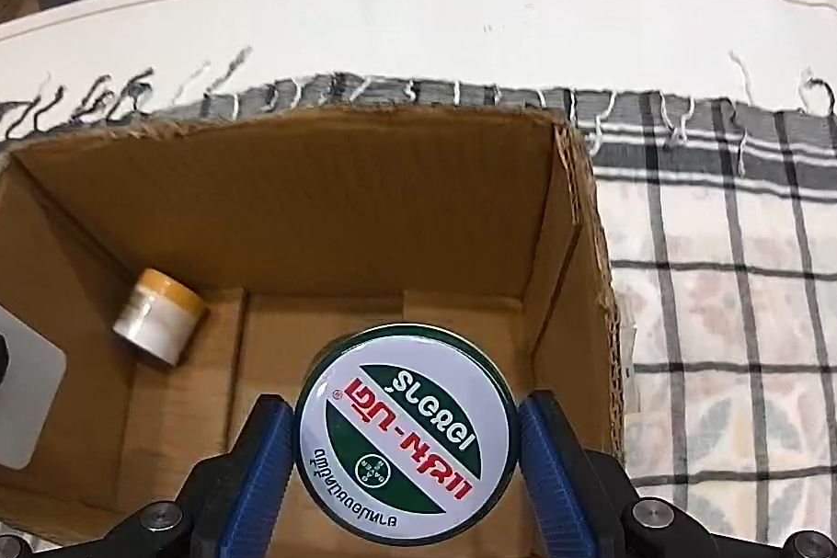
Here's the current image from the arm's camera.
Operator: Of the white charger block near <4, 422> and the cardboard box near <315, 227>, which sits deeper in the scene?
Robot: cardboard box
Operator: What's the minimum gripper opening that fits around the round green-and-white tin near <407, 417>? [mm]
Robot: 46
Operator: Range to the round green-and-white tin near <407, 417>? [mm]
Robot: 115
